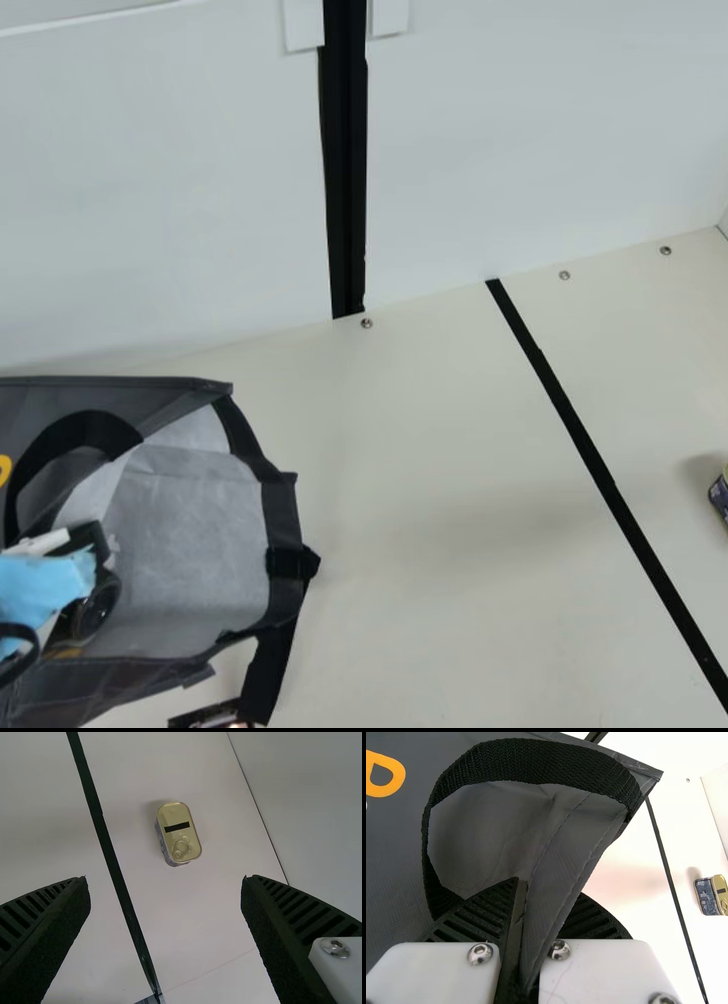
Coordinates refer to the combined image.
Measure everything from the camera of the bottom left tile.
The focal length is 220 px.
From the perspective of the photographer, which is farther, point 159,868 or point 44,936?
point 159,868

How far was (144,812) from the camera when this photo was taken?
40.1 centimetres

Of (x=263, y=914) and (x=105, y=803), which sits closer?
(x=263, y=914)

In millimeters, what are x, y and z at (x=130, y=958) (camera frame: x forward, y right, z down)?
(348, -80, 143)

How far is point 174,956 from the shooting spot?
36.6 centimetres

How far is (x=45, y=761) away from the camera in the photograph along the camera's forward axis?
375mm

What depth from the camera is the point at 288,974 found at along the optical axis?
0.217 ft

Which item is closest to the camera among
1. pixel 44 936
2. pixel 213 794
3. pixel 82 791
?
pixel 44 936

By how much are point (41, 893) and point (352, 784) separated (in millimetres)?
367

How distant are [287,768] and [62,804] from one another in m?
0.383

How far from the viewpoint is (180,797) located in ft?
1.393

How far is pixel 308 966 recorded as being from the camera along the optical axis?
2.36 inches

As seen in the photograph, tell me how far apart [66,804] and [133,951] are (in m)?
0.266

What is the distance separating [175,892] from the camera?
38.7 centimetres

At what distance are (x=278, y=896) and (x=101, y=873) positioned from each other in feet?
1.047

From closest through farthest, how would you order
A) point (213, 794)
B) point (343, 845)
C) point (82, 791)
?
point (343, 845)
point (82, 791)
point (213, 794)

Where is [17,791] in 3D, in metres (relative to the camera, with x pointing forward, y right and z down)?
(0.355, -0.265, -0.122)

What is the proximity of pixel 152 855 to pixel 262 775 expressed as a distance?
0.264 metres

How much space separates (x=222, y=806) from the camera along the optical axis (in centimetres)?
44.4

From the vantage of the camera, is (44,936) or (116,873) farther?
(116,873)

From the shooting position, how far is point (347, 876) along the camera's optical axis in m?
0.333

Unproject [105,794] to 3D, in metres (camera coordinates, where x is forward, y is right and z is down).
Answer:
(0.389, -0.134, -0.128)

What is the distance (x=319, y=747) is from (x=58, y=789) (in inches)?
16.23
